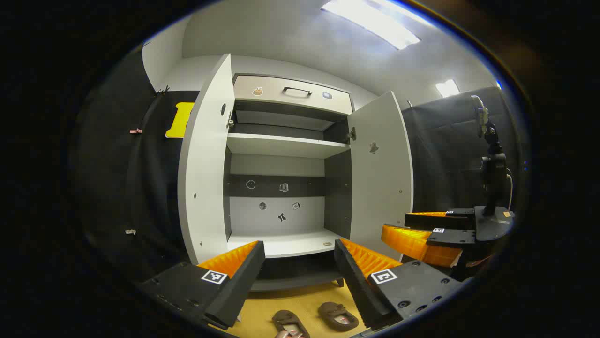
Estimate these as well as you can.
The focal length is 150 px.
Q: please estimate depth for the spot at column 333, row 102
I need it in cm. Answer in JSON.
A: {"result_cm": 59.9}
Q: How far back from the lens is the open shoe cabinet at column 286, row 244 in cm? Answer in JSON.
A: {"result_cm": 55.5}
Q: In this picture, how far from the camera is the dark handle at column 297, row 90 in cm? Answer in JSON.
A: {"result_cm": 55.5}
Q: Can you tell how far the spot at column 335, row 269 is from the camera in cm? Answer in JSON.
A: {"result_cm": 57.5}
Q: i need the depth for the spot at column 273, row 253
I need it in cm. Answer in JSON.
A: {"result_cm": 46.0}
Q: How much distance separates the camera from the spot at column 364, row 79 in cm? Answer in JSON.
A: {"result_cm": 210.9}
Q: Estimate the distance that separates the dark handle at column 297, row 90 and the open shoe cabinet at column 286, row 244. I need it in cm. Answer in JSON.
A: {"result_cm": 73.7}
